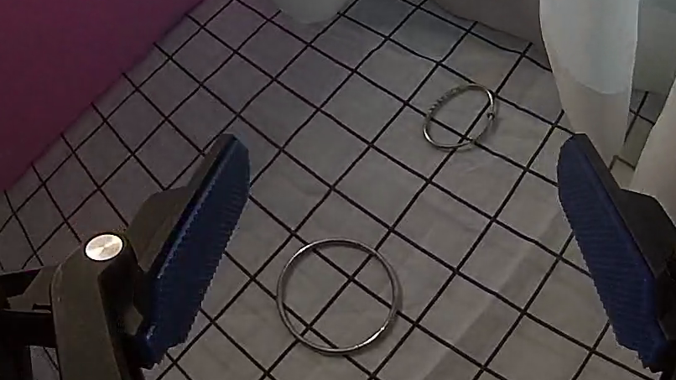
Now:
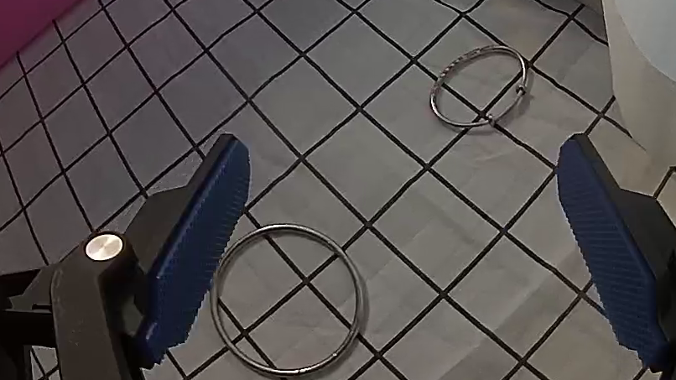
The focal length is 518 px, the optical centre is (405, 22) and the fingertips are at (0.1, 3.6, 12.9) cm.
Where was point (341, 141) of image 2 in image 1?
[361, 171]
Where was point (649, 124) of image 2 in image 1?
[591, 126]
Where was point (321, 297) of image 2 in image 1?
[365, 288]
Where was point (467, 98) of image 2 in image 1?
[451, 126]
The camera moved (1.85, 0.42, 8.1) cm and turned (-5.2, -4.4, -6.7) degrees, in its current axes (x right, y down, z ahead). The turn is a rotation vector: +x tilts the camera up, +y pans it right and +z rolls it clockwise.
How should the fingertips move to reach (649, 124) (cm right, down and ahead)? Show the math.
Same point in image 1: (591, 126)
Lens distortion: too large to triangulate
Estimated depth ≈ 21.6 cm
Right of the camera ≈ 11.2 cm
Down from the camera ≈ 4.7 cm
Offset = (right, down, depth) - fingertips = (11.2, 4.7, 21.6) - (0.1, 3.6, 12.9) = (11.1, 1.1, 8.7) cm
Would closing now pinch that exact spot? no
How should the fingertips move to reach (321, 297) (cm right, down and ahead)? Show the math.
Same point in image 1: (365, 288)
Lens distortion: large, but it has little effect on this depth
Without the rotation = (365, 288) rotated by (5.2, 4.4, 6.7) degrees = (379, 226)
Disparity in y = 226 - 297 = -71 px
Pixels from centre = 226 - 22 = 204 px
Depth = (focal length × move down - pixels from centre × move ahead) / disparity = (518 × 0.42 - 204 × 8.1) / (-71) = (217.56 - 1652.4) / (-71) = -1434.84 / (-71) = 20.2 cm
Right of the camera ≈ -3.7 cm
Down from the camera ≈ 12.1 cm
Offset = (right, down, depth) - fingertips = (-3.7, 12.1, 20.2) - (0.1, 3.6, 12.9) = (-3.8, 8.5, 7.3) cm
Would closing now pinch that exact spot? no
